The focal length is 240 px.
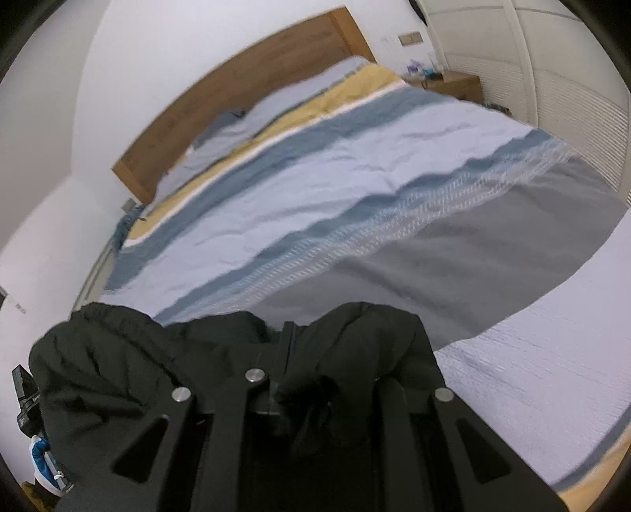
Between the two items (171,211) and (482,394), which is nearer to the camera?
(482,394)

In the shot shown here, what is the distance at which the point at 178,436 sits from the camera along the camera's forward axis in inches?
1.85

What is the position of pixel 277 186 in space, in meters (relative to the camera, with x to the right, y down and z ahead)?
(-0.088, -0.191, 0.576)

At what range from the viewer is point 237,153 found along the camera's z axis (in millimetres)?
1002

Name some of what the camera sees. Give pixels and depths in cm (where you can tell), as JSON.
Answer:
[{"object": "wooden bedside cabinet", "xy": [450, 84], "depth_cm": 81.8}, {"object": "jacket", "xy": [355, 354]}]

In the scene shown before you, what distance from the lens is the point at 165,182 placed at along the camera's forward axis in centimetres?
119.9

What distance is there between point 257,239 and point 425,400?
43.5 cm

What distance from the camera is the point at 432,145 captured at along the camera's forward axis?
39.1cm

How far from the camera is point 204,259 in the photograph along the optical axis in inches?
20.92

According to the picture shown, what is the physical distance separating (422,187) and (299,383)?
343 mm

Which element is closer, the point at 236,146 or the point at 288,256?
the point at 288,256

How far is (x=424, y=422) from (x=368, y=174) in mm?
424

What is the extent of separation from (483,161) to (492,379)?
33.4cm

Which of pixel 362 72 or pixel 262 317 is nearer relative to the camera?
pixel 262 317

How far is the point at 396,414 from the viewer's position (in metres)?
0.062

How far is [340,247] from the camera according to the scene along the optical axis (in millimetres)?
333

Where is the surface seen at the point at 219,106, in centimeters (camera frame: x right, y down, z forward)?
(-55.1, -91.8, 112.5)

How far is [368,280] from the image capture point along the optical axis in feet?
0.914
